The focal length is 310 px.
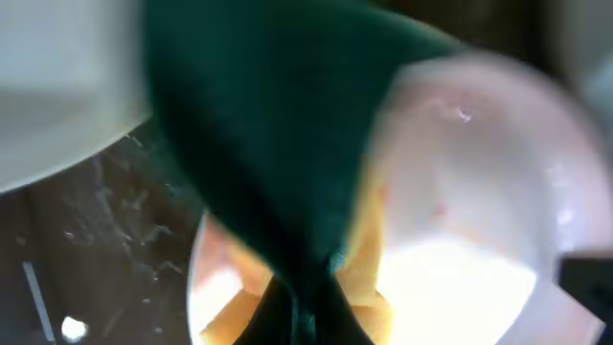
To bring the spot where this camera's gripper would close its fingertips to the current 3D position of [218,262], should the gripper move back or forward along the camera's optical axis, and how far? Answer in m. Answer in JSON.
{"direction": "forward", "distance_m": 0.041}

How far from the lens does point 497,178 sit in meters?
0.146

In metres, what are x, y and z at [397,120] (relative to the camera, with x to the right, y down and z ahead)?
(0.039, -0.023, 0.134)

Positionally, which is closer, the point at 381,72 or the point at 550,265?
the point at 381,72

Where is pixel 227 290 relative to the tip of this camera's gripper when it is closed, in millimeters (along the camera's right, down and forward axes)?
(-35, 19, 43)

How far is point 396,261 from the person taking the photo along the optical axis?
146mm

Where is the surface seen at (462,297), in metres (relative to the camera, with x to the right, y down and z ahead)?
(0.078, 0.063, 0.156)

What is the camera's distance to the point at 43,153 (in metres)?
0.117

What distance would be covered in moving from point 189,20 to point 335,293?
105mm

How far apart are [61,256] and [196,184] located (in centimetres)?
6.5

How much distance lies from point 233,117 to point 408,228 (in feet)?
0.302

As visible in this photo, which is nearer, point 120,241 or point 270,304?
point 270,304

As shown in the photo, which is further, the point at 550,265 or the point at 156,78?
the point at 550,265

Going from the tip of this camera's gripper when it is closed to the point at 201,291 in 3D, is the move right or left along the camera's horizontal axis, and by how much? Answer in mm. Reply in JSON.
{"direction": "left", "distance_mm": 47}

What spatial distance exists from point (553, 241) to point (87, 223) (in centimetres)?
21.9

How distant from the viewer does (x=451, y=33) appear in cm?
13.0

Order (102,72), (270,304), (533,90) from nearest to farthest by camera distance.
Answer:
(270,304), (102,72), (533,90)

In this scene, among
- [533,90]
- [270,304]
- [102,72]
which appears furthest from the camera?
[533,90]

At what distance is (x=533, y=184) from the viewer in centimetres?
15.0

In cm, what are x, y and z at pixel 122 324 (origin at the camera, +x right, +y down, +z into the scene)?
(-8.6, 7.0, 14.2)

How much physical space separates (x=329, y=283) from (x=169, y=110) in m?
0.089

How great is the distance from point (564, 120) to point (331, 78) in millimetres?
115

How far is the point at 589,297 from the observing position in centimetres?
14.3

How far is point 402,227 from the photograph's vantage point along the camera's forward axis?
14.3 cm

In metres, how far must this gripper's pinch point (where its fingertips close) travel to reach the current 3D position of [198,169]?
0.064

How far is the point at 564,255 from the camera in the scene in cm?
15.7

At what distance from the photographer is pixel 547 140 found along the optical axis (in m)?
0.147
